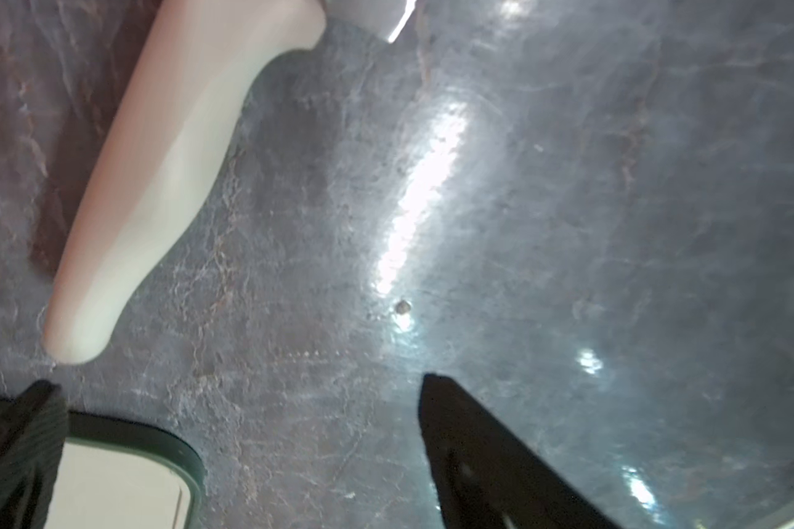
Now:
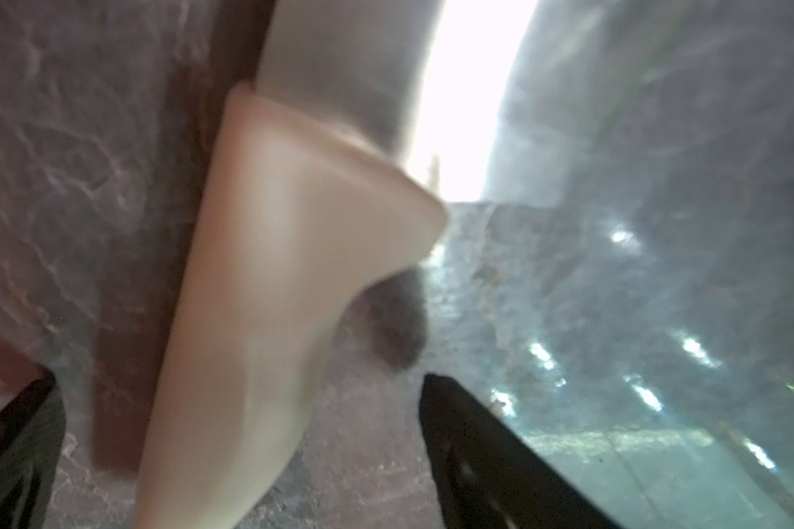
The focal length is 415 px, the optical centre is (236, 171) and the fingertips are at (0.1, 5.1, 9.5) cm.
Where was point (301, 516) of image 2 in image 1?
[233, 399]
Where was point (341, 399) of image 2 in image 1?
[287, 263]
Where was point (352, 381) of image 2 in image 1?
[298, 246]
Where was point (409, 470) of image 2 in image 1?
[329, 365]
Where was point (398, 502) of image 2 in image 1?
[314, 405]
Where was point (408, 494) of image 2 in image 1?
[324, 396]
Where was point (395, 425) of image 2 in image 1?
[324, 306]
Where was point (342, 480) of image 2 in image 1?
[273, 362]
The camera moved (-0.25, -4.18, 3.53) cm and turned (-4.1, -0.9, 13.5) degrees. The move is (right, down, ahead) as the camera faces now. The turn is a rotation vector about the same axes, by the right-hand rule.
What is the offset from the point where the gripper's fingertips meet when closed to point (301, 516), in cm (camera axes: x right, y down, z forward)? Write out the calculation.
In image 1: (233, 399)
Lens distortion: small
Without the rotation = (233, 399) rotated by (4.1, 0.9, -13.5) degrees = (288, 356)
Disparity in y = 356 - 516 = -160 px
Pixels from centre = 356 - 171 = 185 px
Depth = (focal length * move down - pixels from centre * move ahead) / disparity = (415 * (-4.18) - 185 * 3.53) / (-160) = (-1734.7 - 653.05) / (-160) = -2387.75 / (-160) = 14.9 cm
Right of the camera ≈ 2.3 cm
Down from the camera ≈ 11.6 cm
From the fingertips = (right, down, depth) - fingertips = (2.3, 11.6, 14.9) - (0.1, 5.1, 9.5) = (2.2, 6.5, 5.4) cm
Between the fingers? no
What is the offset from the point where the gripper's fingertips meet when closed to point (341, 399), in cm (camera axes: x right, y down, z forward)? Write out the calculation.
In image 1: (287, 263)
Lens distortion: small
Without the rotation = (287, 263) rotated by (4.1, 0.9, -13.5) degrees = (309, 218)
Disparity in y = 218 - 399 = -181 px
Pixels from centre = 218 - 171 = 47 px
Depth = (focal length * move down - pixels from centre * move ahead) / disparity = (415 * (-4.18) - 47 * 3.53) / (-181) = (-1734.7 - 165.91) / (-181) = -1900.61 / (-181) = 10.5 cm
Right of the camera ≈ 2.7 cm
Down from the camera ≈ 5.4 cm
From the fingertips = (right, down, depth) - fingertips = (2.7, 5.4, 10.5) - (0.1, 5.1, 9.5) = (2.6, 0.3, 1.0) cm
Between the fingers? maybe
